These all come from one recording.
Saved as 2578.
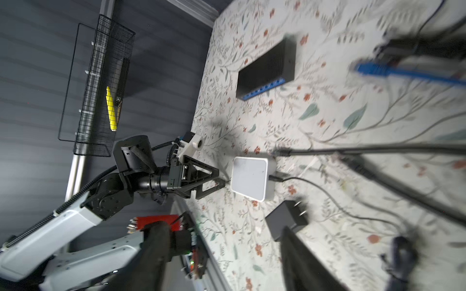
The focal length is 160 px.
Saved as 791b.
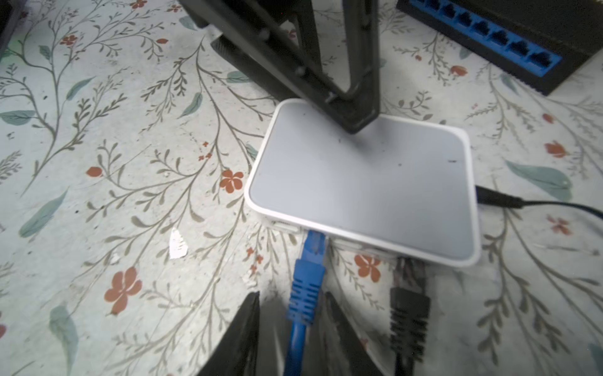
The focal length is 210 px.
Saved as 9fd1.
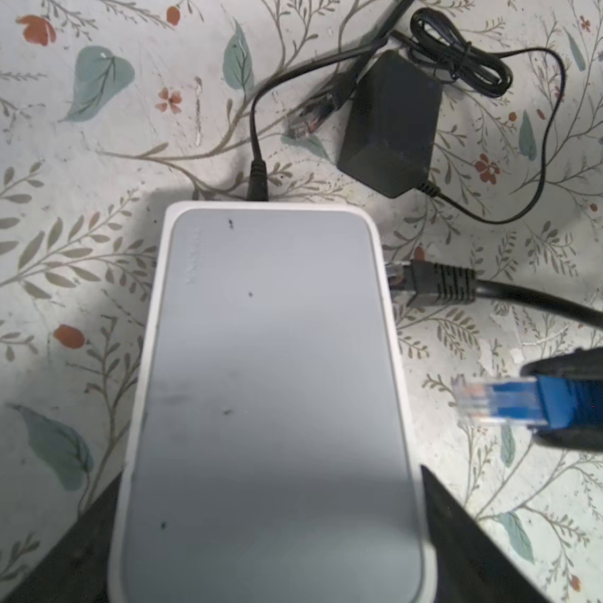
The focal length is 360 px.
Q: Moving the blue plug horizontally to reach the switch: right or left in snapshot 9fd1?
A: Left.
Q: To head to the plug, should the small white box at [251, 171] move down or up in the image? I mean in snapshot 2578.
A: Down.
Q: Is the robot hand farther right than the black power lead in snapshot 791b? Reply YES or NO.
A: NO.
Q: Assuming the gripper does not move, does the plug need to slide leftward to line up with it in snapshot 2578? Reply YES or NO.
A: YES.
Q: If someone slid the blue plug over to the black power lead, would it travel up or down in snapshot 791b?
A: Up.
